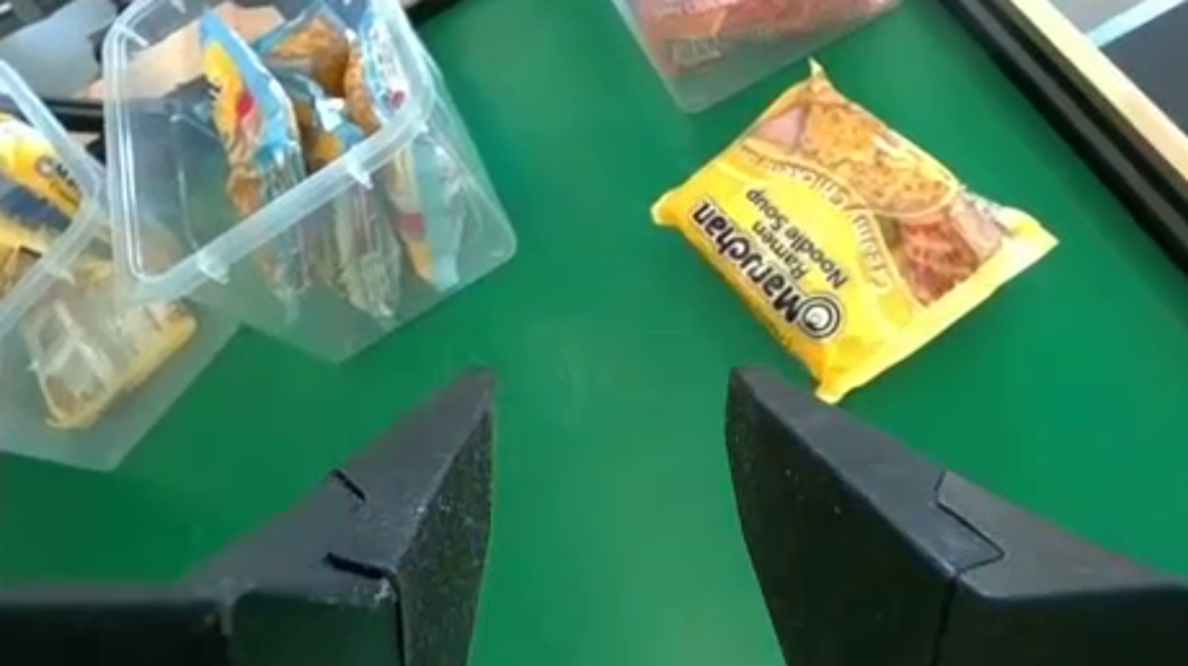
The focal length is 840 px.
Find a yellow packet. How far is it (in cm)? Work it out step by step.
Location: (832, 220)
Edges: (755, 124), (946, 327)
Apparent span = √((946 - 755)² + (327 - 124)²) = 279 px
True span ≈ 13.8 cm
Depth = focal length · true span / apparent span = 840 · 13.8 / 279 = 41.5 cm
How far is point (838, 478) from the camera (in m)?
0.075
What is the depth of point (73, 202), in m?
0.562
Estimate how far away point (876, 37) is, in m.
0.483
